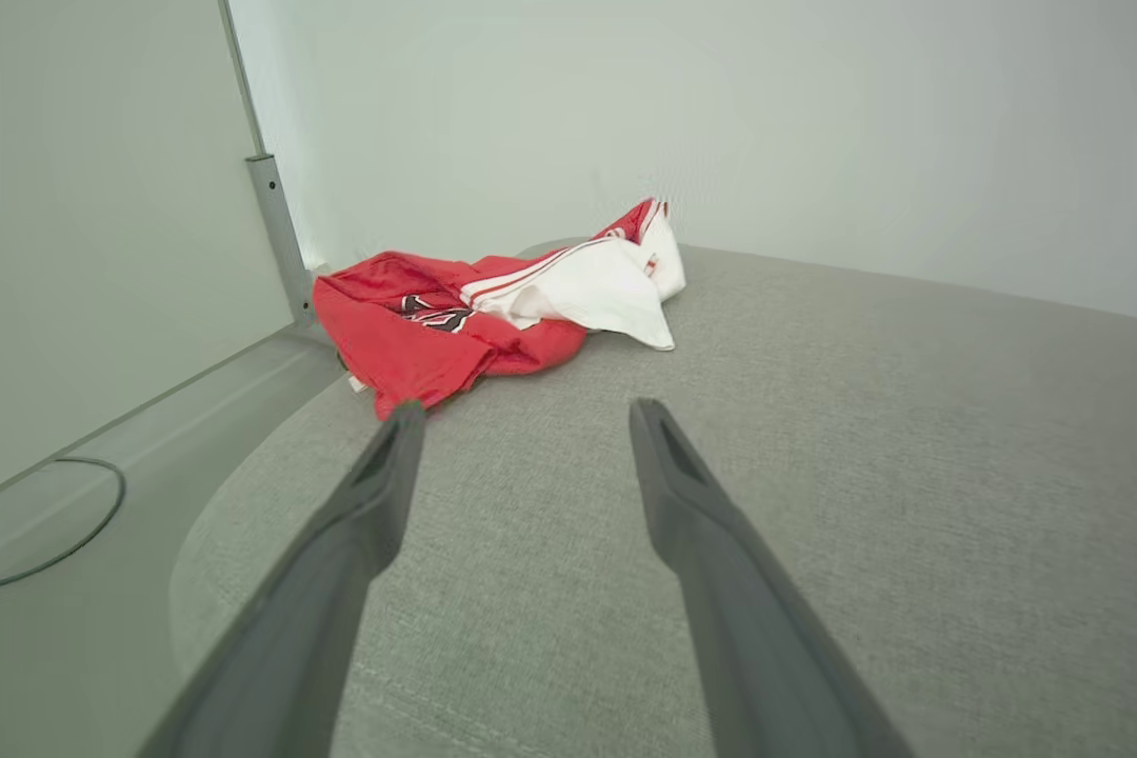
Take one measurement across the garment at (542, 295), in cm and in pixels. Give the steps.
Real size ≈ 25.4 cm
Edge pixels: (336, 346), (679, 263)
Size in pixels = sqrt((679 - 336)^2 + (346 - 263)^2) = 353 px
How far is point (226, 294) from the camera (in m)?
0.812
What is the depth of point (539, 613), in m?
0.210
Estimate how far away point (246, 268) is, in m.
0.835
